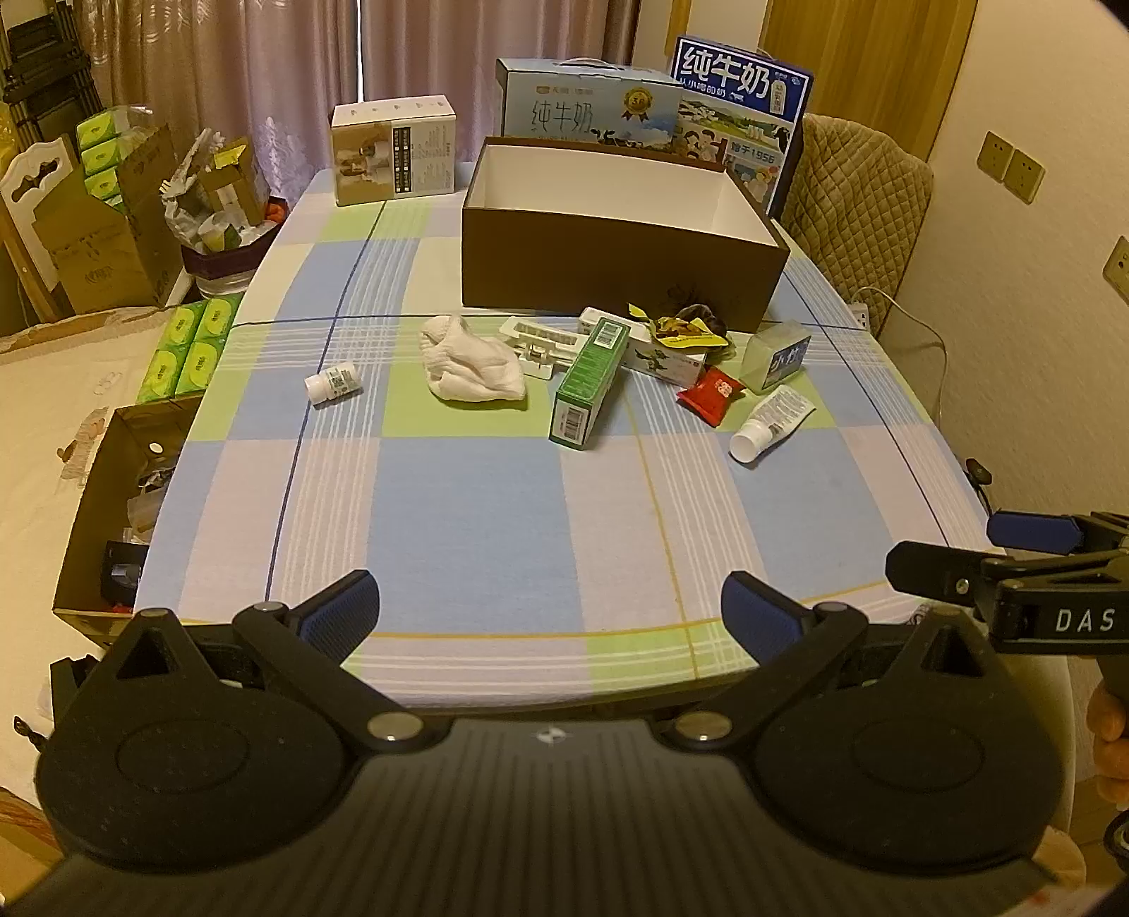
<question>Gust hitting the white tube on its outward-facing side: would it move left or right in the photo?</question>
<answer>left</answer>
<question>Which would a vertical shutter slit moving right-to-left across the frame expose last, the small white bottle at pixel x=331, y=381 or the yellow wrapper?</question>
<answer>the small white bottle</answer>
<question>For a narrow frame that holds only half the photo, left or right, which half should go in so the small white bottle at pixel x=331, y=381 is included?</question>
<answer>left</answer>
